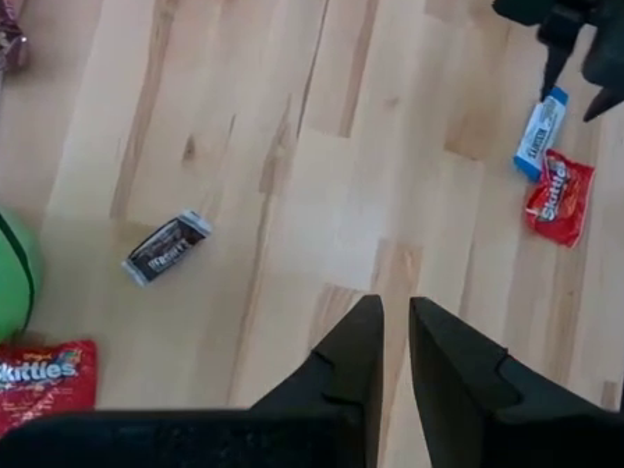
(1) How far from the point at column 107, row 308 is the point at column 520, row 109 in centimeters? Just the number.
Solution: 40.4
(2) How far is the point at column 107, row 308 from me, looking through this camera in centimeters? Just the number.
Solution: 36.6
(3) Please verify whether the lens is less than 64 cm from the point at column 520, row 109.
Solution: yes
(4) whether the point at column 421, row 353 is farther from the viewer than the point at column 302, row 238
Solution: no
